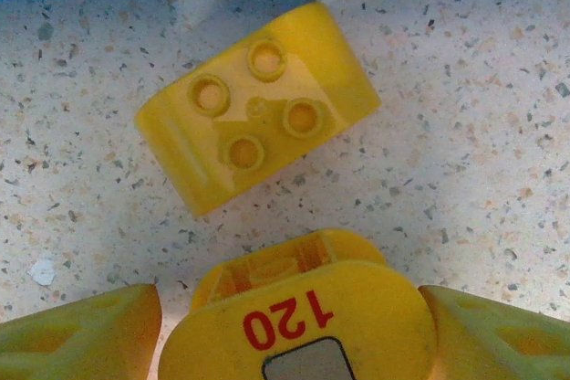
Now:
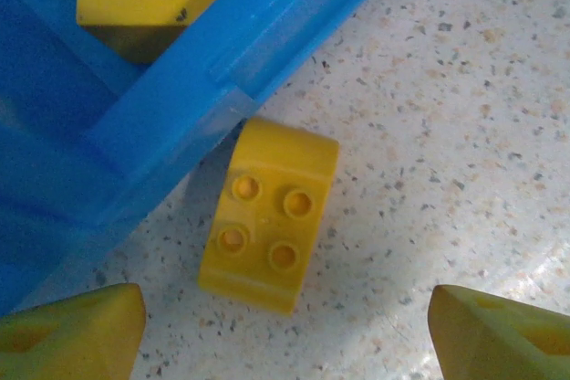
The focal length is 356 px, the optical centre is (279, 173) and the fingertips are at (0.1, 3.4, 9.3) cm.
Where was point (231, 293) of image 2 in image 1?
[161, 148]
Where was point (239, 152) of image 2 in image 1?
[286, 22]
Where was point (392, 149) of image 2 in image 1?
[418, 154]
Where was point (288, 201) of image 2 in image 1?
[294, 107]
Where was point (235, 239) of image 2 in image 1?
[211, 100]
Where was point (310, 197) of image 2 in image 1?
[319, 120]
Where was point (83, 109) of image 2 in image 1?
out of view
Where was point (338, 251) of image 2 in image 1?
[290, 200]
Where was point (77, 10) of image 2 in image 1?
out of view
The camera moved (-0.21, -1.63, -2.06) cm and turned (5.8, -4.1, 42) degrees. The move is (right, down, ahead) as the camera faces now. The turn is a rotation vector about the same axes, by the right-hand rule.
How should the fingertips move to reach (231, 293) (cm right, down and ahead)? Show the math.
In image 1: (161, 148)
Lens distortion: small
With the camera's turn undone = (161, 148) rotated by (-5.8, 4.1, -42) degrees = (211, 257)
Disparity in y = 257 − 293 = -36 px
Pixels from centre = 257 − 173 = 84 px
Depth = (focal length × move down − pixels from centre × move ahead) ÷ disparity = (356 × (-1.63) − 84 × (-2.06)) ÷ (-36) = (-580.28 − (-173.04)) ÷ (-36) = -407.24 ÷ (-36) = 11.3 cm
Right of the camera = (x − centre x) × depth ÷ focal length = (231 − 279) × 11.3 ÷ 356 = -1.5 cm
Down from the camera = (y − centre y) × depth ÷ focal length = (293 − 173) × 11.3 ÷ 356 = 3.8 cm
Offset = (right, down, depth) − fingertips = (-1.5, 3.8, 11.3) − (0.1, 3.4, 9.3) = (-1.6, 0.4, 2.0) cm
Is that point where the fingertips would close? no
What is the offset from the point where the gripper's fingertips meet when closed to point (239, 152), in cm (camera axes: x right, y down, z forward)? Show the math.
In image 1: (286, 22)
Lens distortion: small
With the camera's turn undone = (286, 22) rotated by (-5.8, 4.1, -42) degrees = (222, 84)
Disparity in y = 84 − 152 = -68 px
Pixels from centre = 84 − 173 = -89 px
Depth = (focal length × move down − pixels from centre × move ahead) ÷ disparity = (356 × (-1.63) − (-89) × (-2.06)) ÷ (-68) = (-580.28 − 183.34) ÷ (-68) = -763.62 ÷ (-68) = 11.2 cm
Right of the camera = (x − centre x) × depth ÷ focal length = (239 − 279) × 11.2 ÷ 356 = -1.3 cm
Down from the camera = (y − centre y) × depth ÷ focal length = (152 − 173) × 11.2 ÷ 356 = -0.7 cm
Offset = (right, down, depth) − fingertips = (-1.3, -0.7, 11.2) − (0.1, 3.4, 9.3) = (-1.4, -4.1, 1.9) cm
Is that point where the fingertips would close? no
